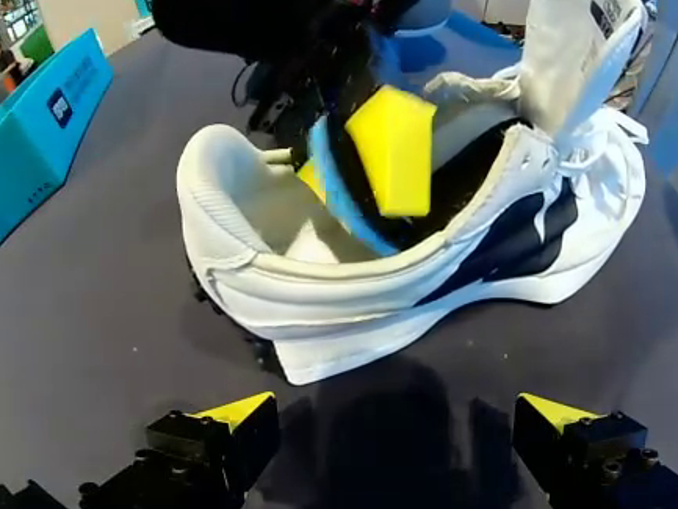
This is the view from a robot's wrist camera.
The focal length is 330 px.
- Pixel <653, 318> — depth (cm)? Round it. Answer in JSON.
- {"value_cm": 15}
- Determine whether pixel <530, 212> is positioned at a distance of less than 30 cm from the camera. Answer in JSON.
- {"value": true}
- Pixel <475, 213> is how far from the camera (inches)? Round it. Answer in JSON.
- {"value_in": 4}
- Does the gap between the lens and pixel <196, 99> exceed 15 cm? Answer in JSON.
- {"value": true}
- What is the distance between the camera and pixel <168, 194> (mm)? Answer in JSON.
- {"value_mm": 261}
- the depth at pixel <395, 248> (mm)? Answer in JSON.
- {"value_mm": 110}
